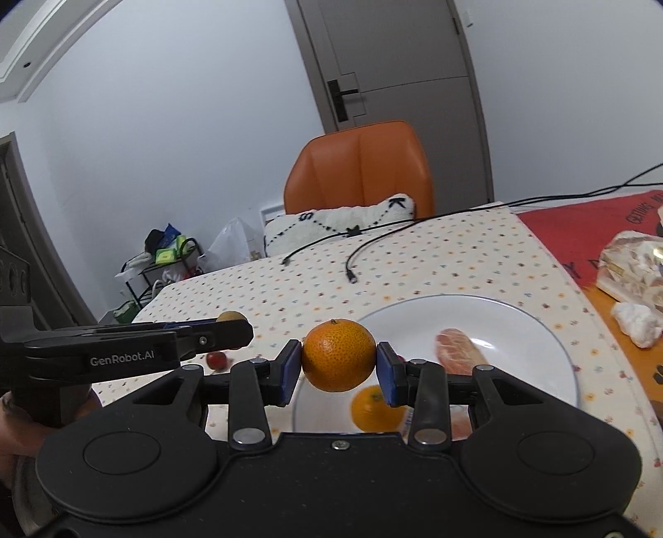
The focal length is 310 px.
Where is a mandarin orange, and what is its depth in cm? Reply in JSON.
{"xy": [338, 356], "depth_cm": 12.3}
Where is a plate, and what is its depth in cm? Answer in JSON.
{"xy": [517, 326], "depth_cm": 22.4}
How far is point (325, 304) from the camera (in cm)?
39.1
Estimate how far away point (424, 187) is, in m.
0.74
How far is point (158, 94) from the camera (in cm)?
141.5
